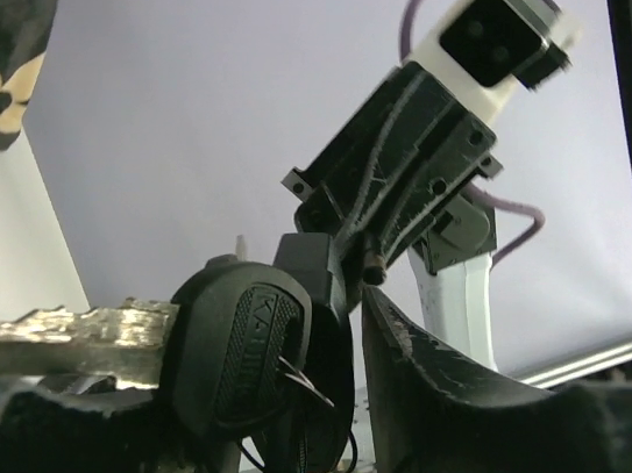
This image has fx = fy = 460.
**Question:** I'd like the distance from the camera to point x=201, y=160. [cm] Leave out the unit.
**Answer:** 69.4

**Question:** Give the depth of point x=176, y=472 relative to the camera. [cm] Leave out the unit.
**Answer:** 6.7

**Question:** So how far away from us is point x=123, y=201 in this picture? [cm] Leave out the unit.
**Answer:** 68.6

